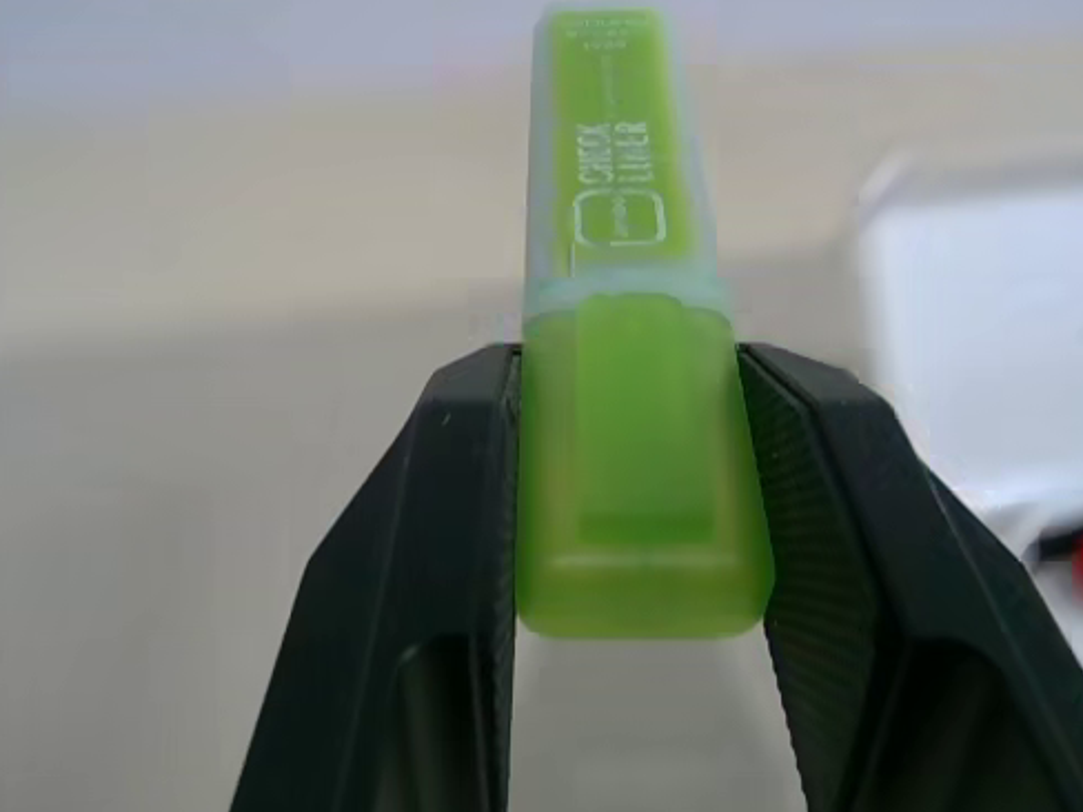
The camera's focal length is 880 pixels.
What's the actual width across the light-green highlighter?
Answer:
It measures about 2.4 cm.
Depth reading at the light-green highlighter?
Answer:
Approximately 8.9 cm.
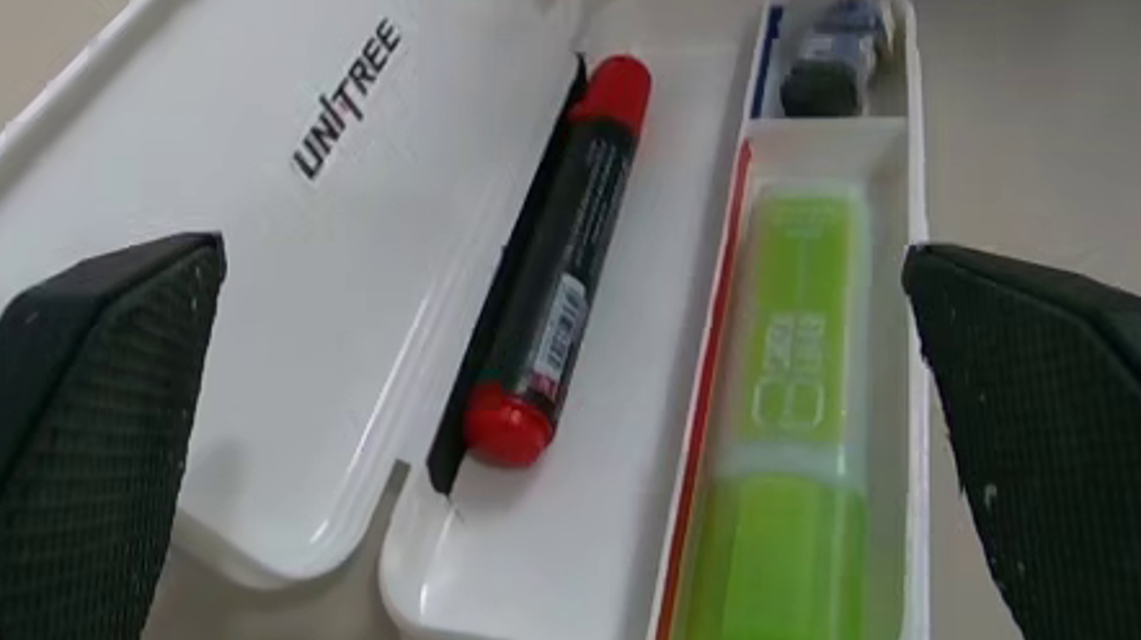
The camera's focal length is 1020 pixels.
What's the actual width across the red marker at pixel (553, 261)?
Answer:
It measures about 1.5 cm.
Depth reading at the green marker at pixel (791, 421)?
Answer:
Approximately 17.1 cm.
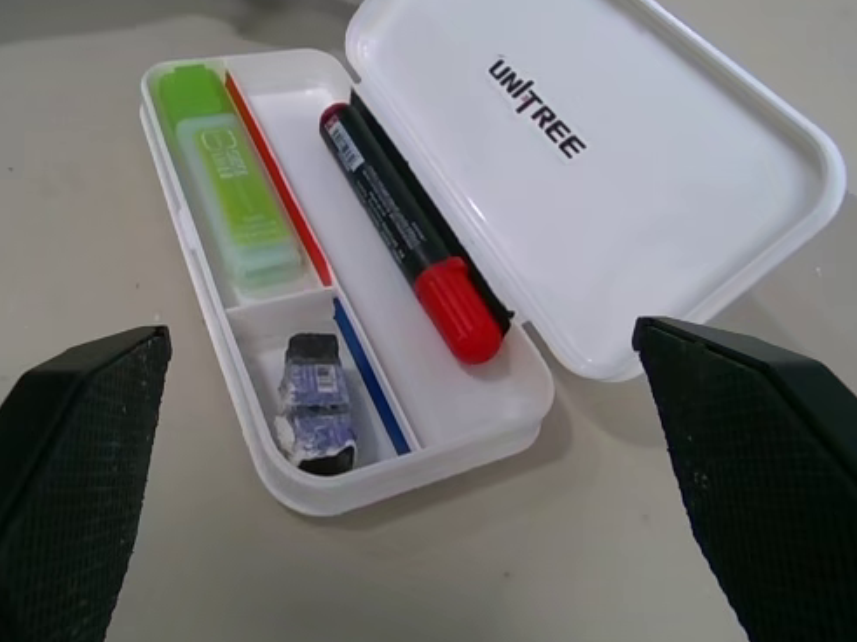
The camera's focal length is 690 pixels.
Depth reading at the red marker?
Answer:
Approximately 23.5 cm.
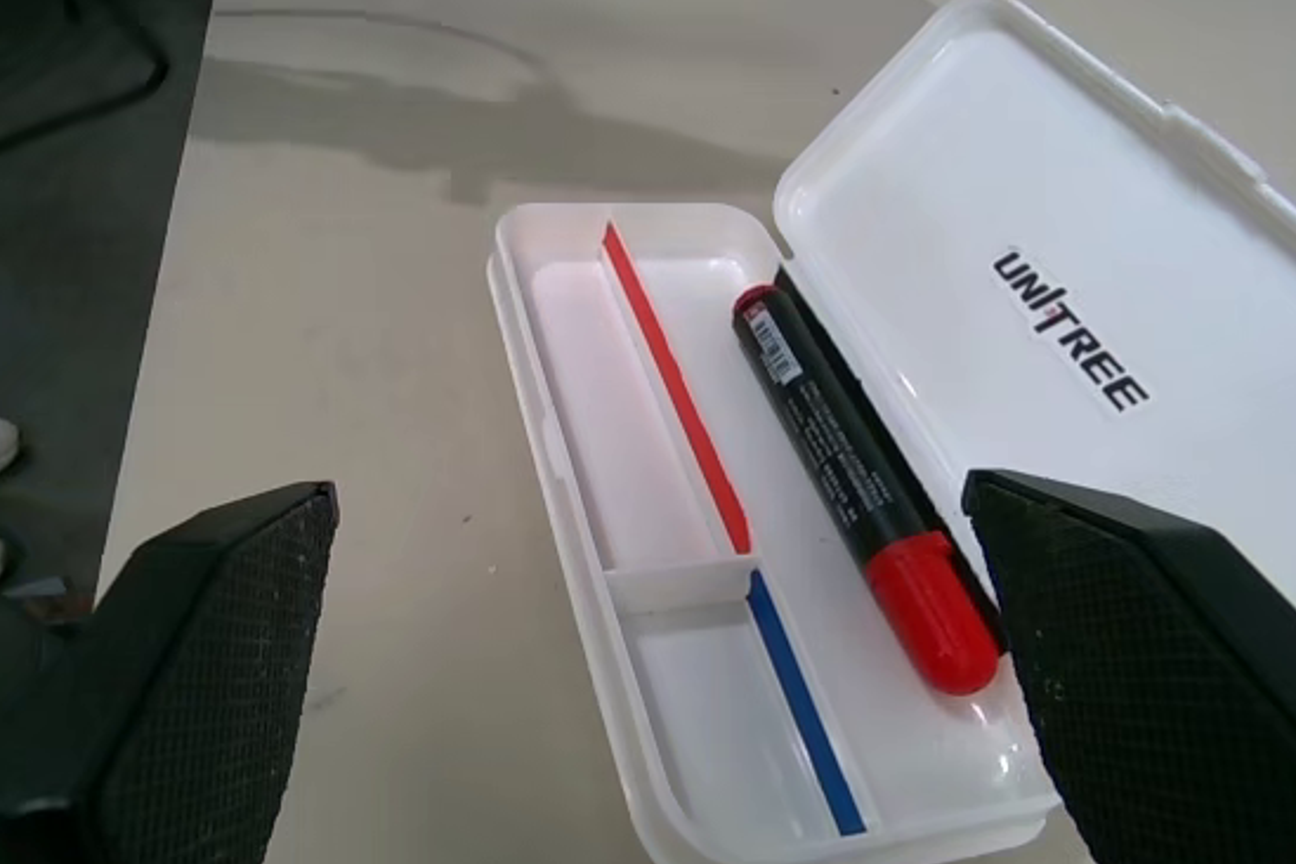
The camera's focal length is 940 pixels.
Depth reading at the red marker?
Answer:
Approximately 22.6 cm.
